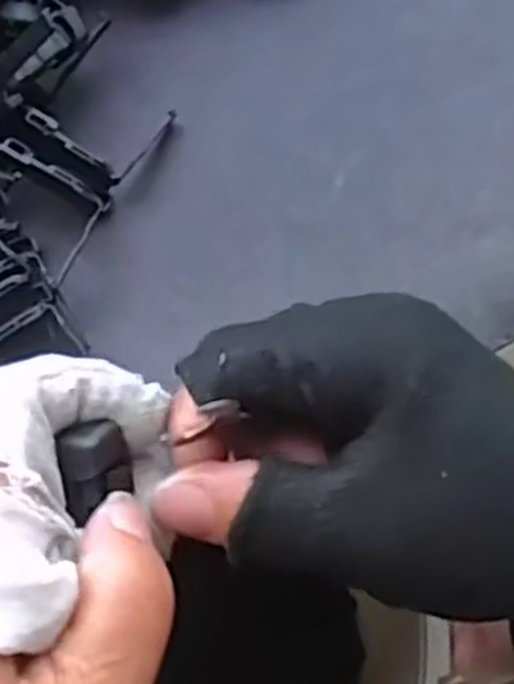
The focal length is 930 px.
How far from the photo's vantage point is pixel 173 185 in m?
0.33

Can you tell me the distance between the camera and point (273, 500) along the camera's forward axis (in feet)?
0.71

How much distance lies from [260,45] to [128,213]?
3.44 inches

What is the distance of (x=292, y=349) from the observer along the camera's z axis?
0.22 metres

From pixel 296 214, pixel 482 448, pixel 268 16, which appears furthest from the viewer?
pixel 268 16

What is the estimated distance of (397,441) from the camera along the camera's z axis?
0.706 ft

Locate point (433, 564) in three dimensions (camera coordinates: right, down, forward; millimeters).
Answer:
(39, 49, 214)

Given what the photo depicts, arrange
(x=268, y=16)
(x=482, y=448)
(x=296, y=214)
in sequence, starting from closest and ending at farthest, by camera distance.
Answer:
(x=482, y=448)
(x=296, y=214)
(x=268, y=16)

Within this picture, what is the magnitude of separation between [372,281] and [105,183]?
9.7 cm

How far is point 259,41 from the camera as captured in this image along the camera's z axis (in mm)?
354

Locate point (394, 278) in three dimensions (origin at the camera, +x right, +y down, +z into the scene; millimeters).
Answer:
(46, -22, 317)

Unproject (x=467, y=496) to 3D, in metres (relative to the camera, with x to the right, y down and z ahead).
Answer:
(0.046, 0.034, 0.213)

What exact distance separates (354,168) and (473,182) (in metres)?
0.04

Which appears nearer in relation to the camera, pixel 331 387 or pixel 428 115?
pixel 331 387

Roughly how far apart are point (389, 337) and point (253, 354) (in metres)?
0.03

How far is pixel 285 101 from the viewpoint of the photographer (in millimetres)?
345

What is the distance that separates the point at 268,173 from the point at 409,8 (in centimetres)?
9.4

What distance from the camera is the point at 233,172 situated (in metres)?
0.33

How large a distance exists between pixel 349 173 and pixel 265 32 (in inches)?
2.76

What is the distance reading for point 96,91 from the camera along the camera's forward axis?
340 millimetres

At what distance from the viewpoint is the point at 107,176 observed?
0.32 m

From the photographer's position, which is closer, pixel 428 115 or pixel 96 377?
pixel 96 377
